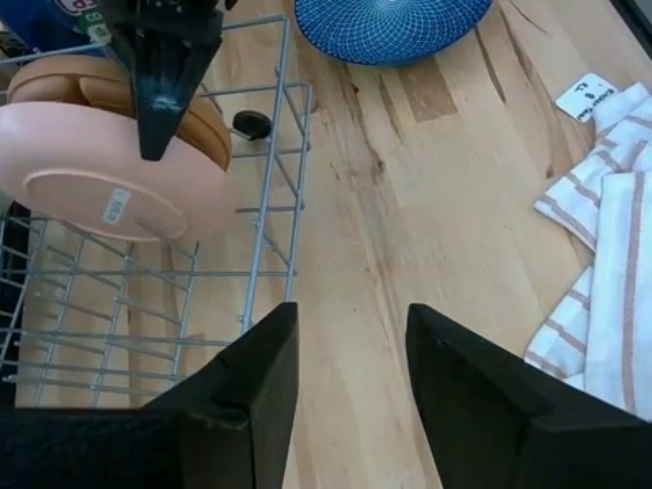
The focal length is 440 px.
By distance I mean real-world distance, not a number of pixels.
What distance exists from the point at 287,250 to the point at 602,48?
0.39 meters

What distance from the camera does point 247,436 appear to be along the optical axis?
57 mm

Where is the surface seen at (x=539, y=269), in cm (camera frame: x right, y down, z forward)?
(18.7, 2.2, 39.5)

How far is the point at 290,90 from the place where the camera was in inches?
20.71

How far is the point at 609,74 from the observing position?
45.4 centimetres

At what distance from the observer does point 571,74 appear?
18.21 inches

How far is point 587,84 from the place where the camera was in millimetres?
452

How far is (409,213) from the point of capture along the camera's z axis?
43.9cm

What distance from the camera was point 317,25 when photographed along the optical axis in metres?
0.49

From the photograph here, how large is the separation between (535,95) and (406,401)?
1.089 feet

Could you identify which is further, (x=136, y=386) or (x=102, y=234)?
(x=136, y=386)

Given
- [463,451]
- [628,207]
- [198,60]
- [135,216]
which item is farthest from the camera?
[628,207]

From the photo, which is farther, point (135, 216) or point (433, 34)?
point (433, 34)

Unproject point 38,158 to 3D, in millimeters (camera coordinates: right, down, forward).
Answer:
(-185, -56, 271)

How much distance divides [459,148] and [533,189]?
81 mm

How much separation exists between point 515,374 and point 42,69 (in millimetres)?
324

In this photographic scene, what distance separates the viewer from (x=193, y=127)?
1.085ft

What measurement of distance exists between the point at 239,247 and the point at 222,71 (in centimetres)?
25.4

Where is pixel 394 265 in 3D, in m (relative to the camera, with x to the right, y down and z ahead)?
(0.064, 0.020, 0.422)

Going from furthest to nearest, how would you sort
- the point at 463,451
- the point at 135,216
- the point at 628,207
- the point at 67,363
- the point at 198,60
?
1. the point at 67,363
2. the point at 628,207
3. the point at 135,216
4. the point at 198,60
5. the point at 463,451

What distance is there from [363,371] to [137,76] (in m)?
0.29

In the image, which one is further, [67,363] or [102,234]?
[67,363]

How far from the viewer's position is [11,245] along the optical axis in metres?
0.51
